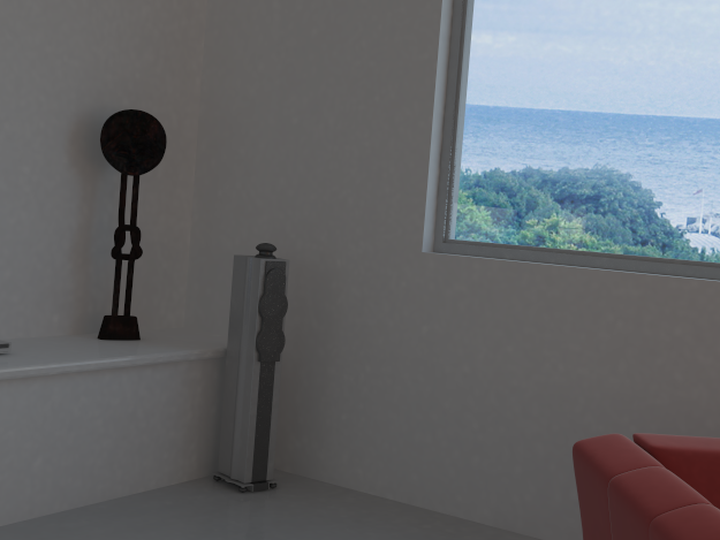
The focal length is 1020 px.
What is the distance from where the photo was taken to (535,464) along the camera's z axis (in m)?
4.51

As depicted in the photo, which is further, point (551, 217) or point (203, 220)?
point (203, 220)

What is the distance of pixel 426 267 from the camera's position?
4.82 meters

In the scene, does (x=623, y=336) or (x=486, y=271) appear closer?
(x=623, y=336)

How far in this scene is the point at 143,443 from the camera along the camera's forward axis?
4.69m

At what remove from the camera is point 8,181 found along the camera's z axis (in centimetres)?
465

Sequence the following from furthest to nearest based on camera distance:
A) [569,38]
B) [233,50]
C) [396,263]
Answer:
[233,50]
[396,263]
[569,38]

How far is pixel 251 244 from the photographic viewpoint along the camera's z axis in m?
5.42

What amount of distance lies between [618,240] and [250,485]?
2.04 metres

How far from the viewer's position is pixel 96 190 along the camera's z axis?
5.09 metres

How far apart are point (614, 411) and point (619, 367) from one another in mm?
186

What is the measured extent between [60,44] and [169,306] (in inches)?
60.6

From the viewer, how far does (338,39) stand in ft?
16.8

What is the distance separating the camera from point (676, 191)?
429 cm

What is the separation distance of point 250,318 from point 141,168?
0.93 meters

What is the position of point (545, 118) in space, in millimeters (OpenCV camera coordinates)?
(838, -688, 4620)

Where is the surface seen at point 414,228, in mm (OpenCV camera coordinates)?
(257, -197, 4856)

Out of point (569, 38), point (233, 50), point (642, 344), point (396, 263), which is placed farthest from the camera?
point (233, 50)

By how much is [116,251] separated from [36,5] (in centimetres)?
121

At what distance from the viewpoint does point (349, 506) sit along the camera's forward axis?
4.77 m

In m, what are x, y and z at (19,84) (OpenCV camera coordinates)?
(-1.56, -0.85, 4.65)

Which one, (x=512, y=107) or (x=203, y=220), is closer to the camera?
(x=512, y=107)

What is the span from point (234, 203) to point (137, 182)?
648 mm
